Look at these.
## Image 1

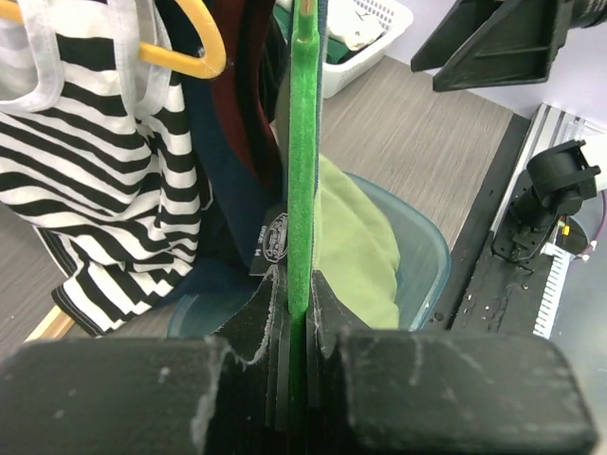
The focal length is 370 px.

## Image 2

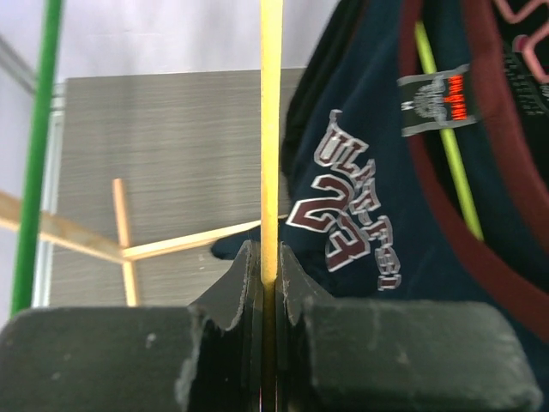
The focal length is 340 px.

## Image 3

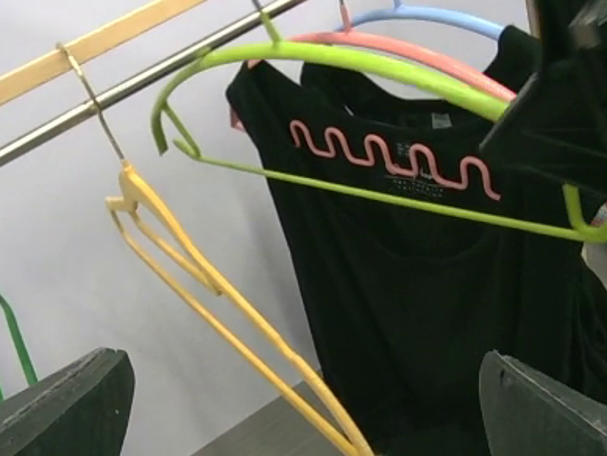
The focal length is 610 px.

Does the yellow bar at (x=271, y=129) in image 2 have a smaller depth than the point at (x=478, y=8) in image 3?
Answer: Yes
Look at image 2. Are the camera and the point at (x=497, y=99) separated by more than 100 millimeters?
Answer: Yes
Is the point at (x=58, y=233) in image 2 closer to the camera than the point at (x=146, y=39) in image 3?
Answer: Yes
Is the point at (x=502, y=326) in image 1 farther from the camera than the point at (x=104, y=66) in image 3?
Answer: No
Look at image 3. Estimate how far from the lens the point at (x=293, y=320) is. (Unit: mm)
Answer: Around 900 millimeters
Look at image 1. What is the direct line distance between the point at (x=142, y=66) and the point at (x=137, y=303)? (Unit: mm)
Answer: Around 331 millimeters
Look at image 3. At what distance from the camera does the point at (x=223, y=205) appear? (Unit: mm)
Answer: Around 798 millimeters
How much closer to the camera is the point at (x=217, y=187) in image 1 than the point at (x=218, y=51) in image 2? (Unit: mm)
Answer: 309 millimeters
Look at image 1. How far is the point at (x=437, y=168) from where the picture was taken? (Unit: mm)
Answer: Around 674 millimeters
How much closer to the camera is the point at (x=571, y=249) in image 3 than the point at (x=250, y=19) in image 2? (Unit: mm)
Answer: 144 millimeters
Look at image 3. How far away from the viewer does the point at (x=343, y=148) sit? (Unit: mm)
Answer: Around 546 millimeters
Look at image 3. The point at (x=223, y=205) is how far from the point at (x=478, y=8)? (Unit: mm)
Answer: Around 447 millimeters
